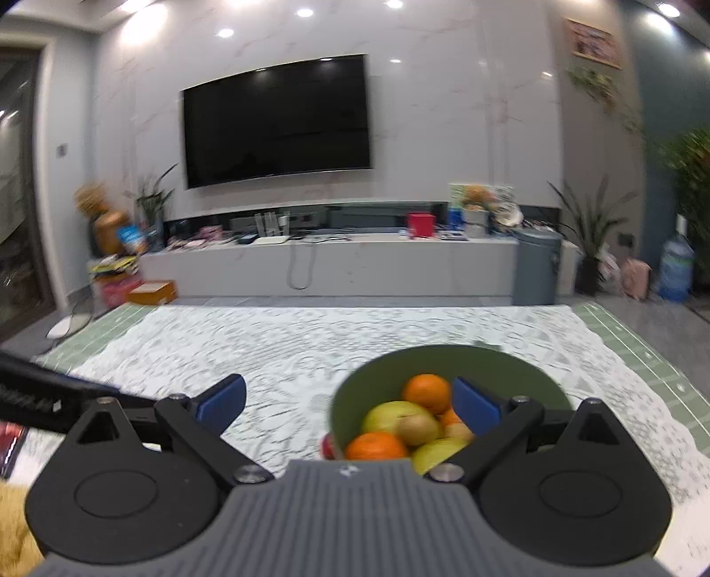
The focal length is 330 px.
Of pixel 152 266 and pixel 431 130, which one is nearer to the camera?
pixel 431 130

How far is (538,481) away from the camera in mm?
49

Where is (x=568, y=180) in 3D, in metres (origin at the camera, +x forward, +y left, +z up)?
(1.673, -1.376, 0.742)

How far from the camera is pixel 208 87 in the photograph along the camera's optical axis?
1.68m

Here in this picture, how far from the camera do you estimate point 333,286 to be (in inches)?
73.00

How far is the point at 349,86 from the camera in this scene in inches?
63.34

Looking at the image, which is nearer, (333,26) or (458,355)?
(458,355)

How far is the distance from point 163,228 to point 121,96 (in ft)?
4.01

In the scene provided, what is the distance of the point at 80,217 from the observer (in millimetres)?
2087

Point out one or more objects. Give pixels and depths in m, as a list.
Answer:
- bowl (510, 369): 0.289 m
- orange (425, 393): 0.293 m

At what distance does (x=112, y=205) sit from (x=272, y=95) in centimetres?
159.0

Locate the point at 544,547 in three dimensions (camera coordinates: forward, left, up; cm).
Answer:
(3.4, -3.0, -3.9)

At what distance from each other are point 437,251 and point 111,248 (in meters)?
2.26

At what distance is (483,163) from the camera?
1.75 metres

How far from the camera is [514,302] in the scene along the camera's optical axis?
1635 mm

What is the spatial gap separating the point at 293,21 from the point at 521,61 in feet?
4.76

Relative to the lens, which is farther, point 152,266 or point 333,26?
point 152,266

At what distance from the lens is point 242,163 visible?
1.84 meters
